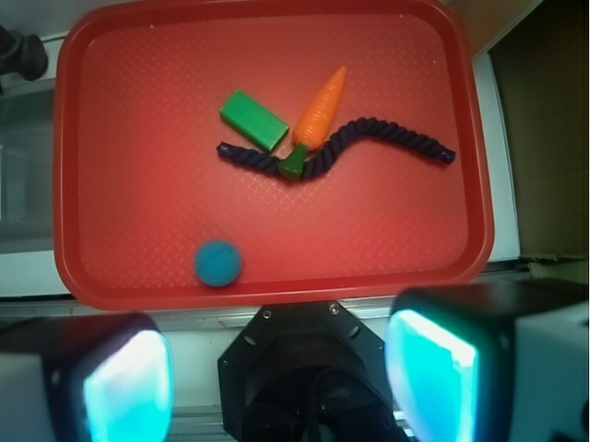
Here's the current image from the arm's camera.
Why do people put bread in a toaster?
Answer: To make it warm and crisp
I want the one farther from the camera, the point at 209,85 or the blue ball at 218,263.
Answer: point at 209,85
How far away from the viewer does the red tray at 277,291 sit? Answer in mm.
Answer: 274
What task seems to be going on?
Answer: A gripper seems to be about to pick up or sort small objects.
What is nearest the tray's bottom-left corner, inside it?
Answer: It is a small blue ball.
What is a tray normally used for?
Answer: Carrying or holding items
